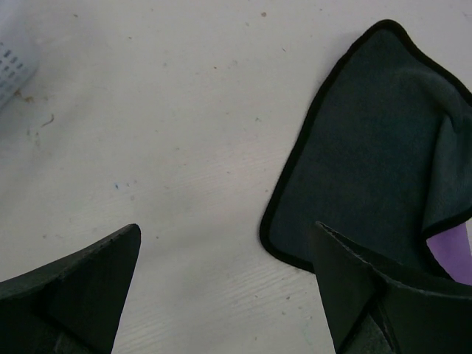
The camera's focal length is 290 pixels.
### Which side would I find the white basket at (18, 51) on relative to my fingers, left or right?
For the white basket at (18, 51), it's left.

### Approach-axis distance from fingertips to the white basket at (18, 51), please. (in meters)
0.152 m more.

